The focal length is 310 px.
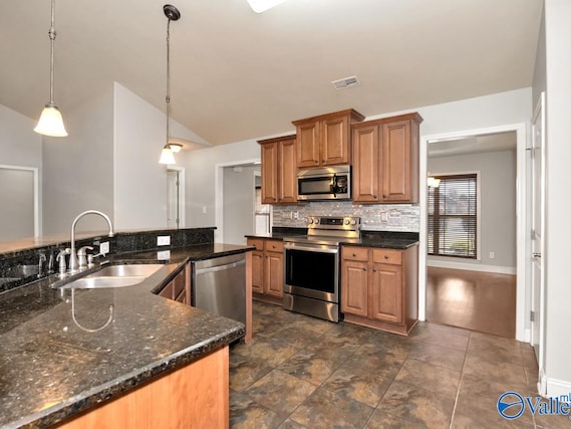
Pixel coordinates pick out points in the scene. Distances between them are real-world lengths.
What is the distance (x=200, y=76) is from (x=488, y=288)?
513 cm

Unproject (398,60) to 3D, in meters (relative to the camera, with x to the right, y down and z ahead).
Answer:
(1.05, -1.42, 2.91)

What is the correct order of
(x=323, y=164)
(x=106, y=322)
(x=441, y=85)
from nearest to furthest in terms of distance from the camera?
(x=106, y=322) < (x=441, y=85) < (x=323, y=164)

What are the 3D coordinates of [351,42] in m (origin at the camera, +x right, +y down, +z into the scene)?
(0.58, -1.52, 2.78)

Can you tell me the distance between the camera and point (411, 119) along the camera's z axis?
329cm

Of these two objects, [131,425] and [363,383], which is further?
[363,383]

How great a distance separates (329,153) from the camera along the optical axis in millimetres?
3717

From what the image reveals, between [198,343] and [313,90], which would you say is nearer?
[198,343]

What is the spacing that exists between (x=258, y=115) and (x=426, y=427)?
12.2 ft

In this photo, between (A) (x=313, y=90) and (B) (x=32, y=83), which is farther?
(B) (x=32, y=83)

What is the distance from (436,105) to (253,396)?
10.9 feet

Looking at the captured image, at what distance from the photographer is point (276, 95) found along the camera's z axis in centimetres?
377

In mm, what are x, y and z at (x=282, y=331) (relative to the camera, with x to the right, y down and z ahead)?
(-33, 1192, 3209)

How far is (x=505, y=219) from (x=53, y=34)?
7104mm

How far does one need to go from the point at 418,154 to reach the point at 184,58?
9.12ft

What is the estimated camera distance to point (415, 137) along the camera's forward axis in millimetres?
3438

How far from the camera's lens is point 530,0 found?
220cm

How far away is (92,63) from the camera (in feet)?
12.0

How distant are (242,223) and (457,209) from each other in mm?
4460

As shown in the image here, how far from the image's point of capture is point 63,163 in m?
4.92

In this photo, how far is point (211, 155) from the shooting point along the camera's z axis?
546 cm

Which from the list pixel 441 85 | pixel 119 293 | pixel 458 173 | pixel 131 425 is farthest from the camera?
pixel 458 173

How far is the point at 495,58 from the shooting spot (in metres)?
2.71
